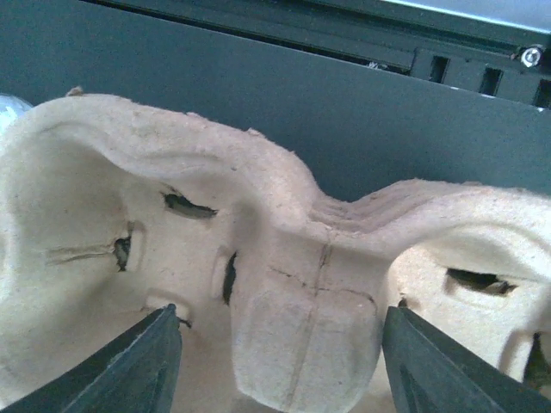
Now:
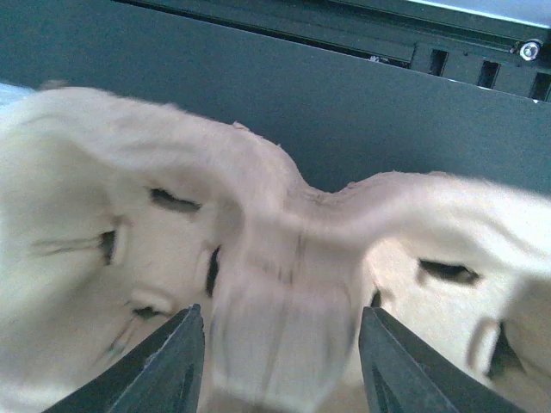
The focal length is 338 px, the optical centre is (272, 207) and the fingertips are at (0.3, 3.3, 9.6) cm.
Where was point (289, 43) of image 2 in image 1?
[287, 50]
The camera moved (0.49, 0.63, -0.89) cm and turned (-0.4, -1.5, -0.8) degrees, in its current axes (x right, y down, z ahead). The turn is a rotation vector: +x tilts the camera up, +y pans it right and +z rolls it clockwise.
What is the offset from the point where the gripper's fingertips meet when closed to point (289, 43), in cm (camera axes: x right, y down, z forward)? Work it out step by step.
In image 1: (287, 50)
Lens distortion: small
Without the rotation = (287, 50) rotated by (0.4, 1.5, 0.8) degrees = (298, 47)
Disparity in x = 298 − 289 = 9 px, too small to triangulate
Depth by eye ≈ 19.4 cm
Right of the camera = (x − centre x) × depth / focal length = (289 − 272) × 19.4 / 338 = 1.0 cm
Down from the camera = (y − centre y) × depth / focal length = (43 − 207) × 19.4 / 338 = -9.4 cm
Offset = (right, down, depth) − fingertips = (1.0, -9.4, 19.4) − (0.3, 3.3, 9.6) = (0.7, -12.7, 9.8) cm
Would the fingertips close on that exact spot? no
